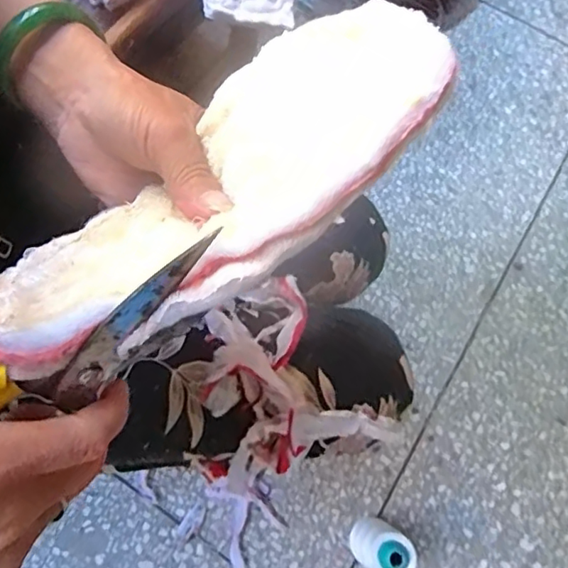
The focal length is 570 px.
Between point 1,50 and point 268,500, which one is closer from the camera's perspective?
point 1,50

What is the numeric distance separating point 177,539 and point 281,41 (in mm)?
713

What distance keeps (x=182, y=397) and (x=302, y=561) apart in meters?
0.50

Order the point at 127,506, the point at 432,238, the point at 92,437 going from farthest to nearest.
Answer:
the point at 432,238 → the point at 127,506 → the point at 92,437

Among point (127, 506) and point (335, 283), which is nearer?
point (335, 283)

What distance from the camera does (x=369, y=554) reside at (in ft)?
2.44

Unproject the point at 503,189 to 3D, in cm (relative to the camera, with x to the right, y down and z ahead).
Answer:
(35.4, -16.2, 99.1)

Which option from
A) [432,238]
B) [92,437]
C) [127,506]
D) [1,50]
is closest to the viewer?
[92,437]

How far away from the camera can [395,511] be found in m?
0.85

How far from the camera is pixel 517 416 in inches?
35.86

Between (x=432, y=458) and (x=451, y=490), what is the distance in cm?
4.7

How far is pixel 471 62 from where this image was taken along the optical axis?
41.30 inches

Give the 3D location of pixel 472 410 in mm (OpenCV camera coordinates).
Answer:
(263, 175, 899)

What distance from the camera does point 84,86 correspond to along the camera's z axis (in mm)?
271

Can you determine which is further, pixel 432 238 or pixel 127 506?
pixel 432 238

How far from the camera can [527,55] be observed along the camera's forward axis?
1.06m

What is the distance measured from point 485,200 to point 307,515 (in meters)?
0.56

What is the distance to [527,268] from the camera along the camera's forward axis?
968 mm

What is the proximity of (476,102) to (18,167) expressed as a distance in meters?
0.86

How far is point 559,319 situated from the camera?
959 mm

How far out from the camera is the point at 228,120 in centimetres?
26.3

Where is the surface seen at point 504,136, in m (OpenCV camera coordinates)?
(0.367, -0.256, 1.011)

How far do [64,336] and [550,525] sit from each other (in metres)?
0.85
